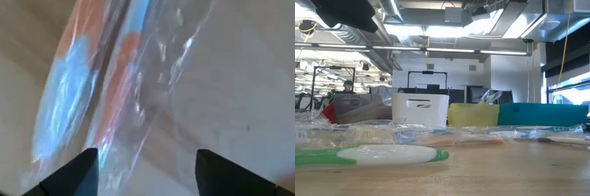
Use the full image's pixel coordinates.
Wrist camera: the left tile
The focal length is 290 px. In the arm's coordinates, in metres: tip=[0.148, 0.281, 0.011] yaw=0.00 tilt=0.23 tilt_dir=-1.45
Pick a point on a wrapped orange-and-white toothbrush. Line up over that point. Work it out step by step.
Wrapped orange-and-white toothbrush: pixel (75, 68)
Where the gripper would land: (146, 131)
Gap right in the picture ≈ -0.027 m
Gap up in the picture ≈ 0.031 m
Picture right, in the arm's axes = (cos(yaw), sin(yaw)) = (cos(0.00), sin(0.00)) = (1.000, 0.000)
Picture up, in the arm's axes = (-sin(yaw), cos(yaw)) = (0.000, 1.000)
Move = gap right * picture right + gap up * picture up = -0.027 * (1.000, 0.000) + 0.031 * (0.000, 1.000) = (-0.027, 0.031) m
New position = tip + move = (0.148, 0.281) + (-0.027, 0.031) = (0.121, 0.312) m
Distance to move = sqrt((-0.027)^2 + 0.031^2) = 0.041 m
Lined up before the move (within 0.02 m)? 0.041 >= 0.02, so no
